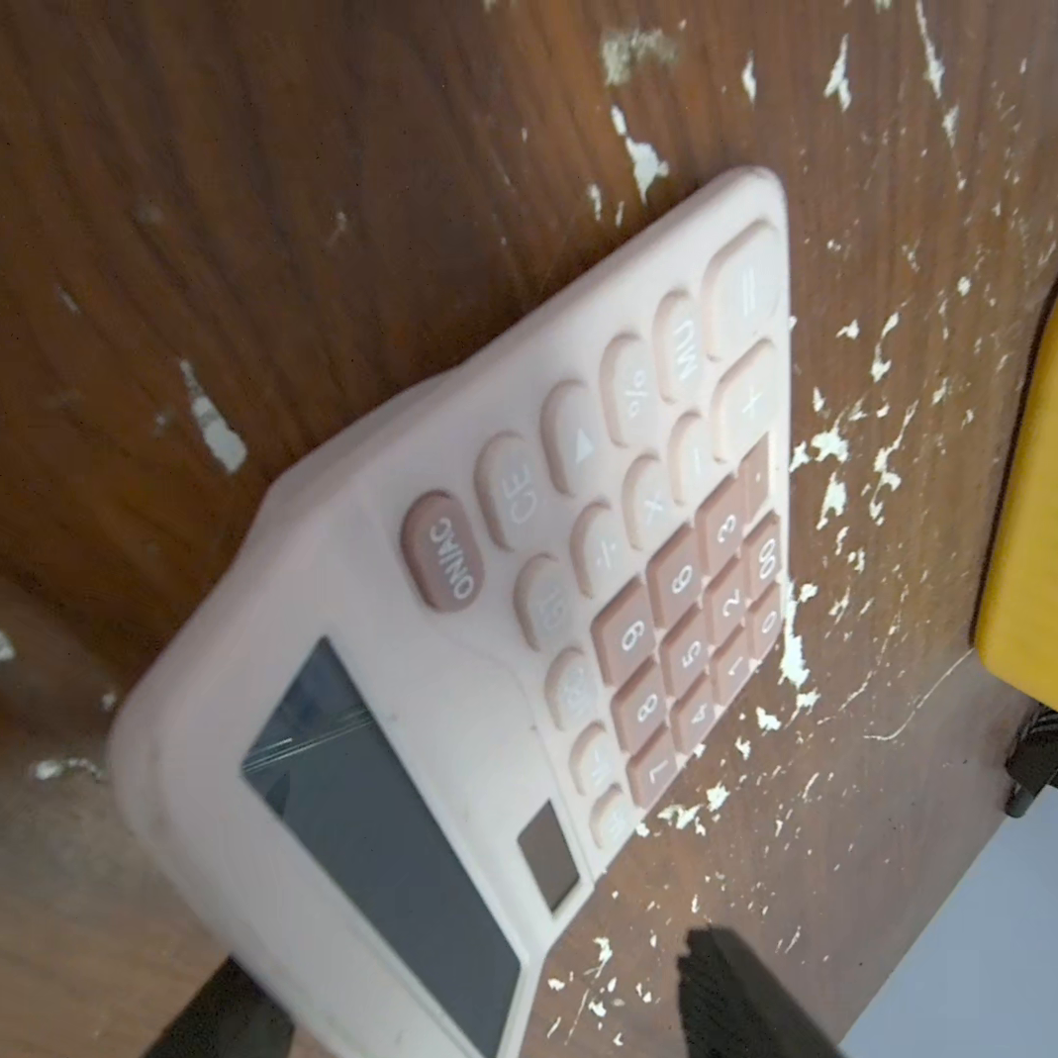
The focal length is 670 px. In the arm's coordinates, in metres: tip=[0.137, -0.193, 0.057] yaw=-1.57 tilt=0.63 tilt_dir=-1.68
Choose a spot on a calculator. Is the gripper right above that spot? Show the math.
Calculator: at (468, 649)
Where the gripper would land: (433, 899)
Offset right in the image ≈ 0.014 m
Offset up in the image ≈ 0.033 m
Image right, in the arm's axes = (cos(yaw), sin(yaw)) = (cos(-1.57), sin(-1.57)) = (0.001, -1.000)
Image up, in the arm's axes = (-sin(yaw), cos(yaw)) = (1.000, 0.001)
Move = offset right × image right + offset up × image up = 0.014 × (0.001, -1.000) + 0.033 × (1.000, 0.001) = (0.033, -0.014) m
Target = tip + move = (0.137, -0.193) + (0.033, -0.014) = (0.170, -0.207) m
Distance to move = √(0.033² + (-0.014)²) = 0.036 m
Lined up (within 0.02 m)? 0.036 ≥ 0.02, so no
